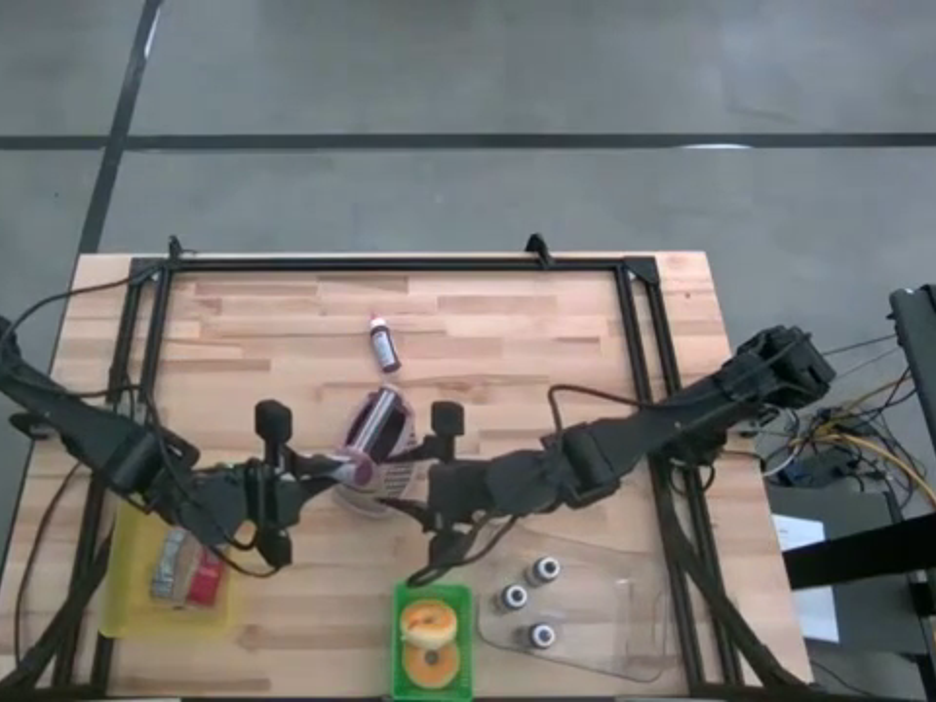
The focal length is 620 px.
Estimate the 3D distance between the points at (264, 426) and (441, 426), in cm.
19.8
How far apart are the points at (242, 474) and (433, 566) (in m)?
0.230
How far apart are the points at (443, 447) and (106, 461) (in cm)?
35.5
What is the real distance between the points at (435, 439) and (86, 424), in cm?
37.2
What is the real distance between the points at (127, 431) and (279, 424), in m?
0.154
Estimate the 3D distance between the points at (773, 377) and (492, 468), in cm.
29.7
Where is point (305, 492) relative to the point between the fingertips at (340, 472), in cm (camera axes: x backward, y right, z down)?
3.7, -3.9, 1.5
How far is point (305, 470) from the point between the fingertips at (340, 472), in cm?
5.7
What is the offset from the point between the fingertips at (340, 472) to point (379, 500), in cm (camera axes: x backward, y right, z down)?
2.5, 4.8, 2.7
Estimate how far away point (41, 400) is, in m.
0.633
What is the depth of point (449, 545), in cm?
68.0
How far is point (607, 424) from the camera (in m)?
0.658
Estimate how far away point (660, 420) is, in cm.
64.7
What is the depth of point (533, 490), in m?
0.589
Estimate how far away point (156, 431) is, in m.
0.643
